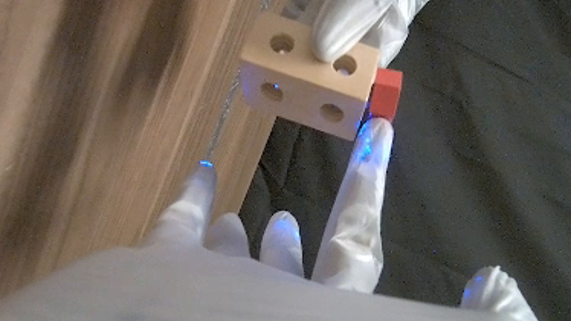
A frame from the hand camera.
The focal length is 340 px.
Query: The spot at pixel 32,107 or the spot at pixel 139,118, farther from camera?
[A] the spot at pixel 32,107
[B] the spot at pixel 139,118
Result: B
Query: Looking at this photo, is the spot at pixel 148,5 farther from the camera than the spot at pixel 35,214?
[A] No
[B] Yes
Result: B
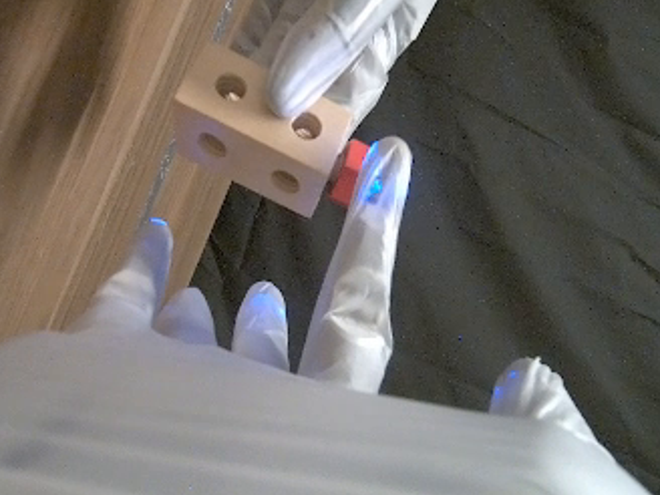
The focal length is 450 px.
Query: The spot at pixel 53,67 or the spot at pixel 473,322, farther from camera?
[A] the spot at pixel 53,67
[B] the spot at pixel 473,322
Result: B
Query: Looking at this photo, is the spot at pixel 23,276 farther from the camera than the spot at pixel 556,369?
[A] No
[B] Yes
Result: A
